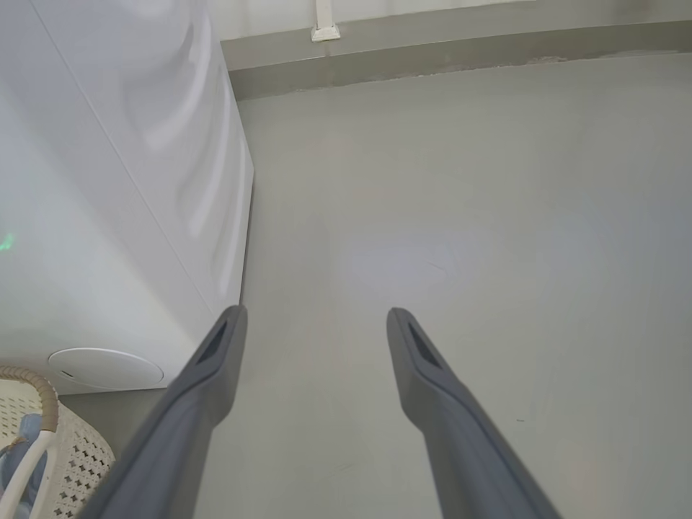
### what is distance of the spot at (100, 356) to the camera
Answer in a sentence.
From where the picture was taken, the spot at (100, 356) is about 0.293 meters away.

### Compute the depth of the spot at (526, 106) in camera coordinates. Answer in a sentence.
The range from the camera to the spot at (526, 106) is 0.729 meters.

### How far into the scene is the washing machine near (25, 188), counting from the camera? Answer in a sentence.
Judging by eye, the washing machine near (25, 188) is 0.159 meters from the camera.

### Compute the depth of the spot at (687, 217) in camera coordinates. Answer in a sentence.
The z-distance from the camera to the spot at (687, 217) is 0.496 meters.

### delta depth the spot at (538, 152) vs the spot at (99, 317)? Answer in a sentence.
Depth-wise, the spot at (538, 152) exceeds the spot at (99, 317) by 0.370 meters.

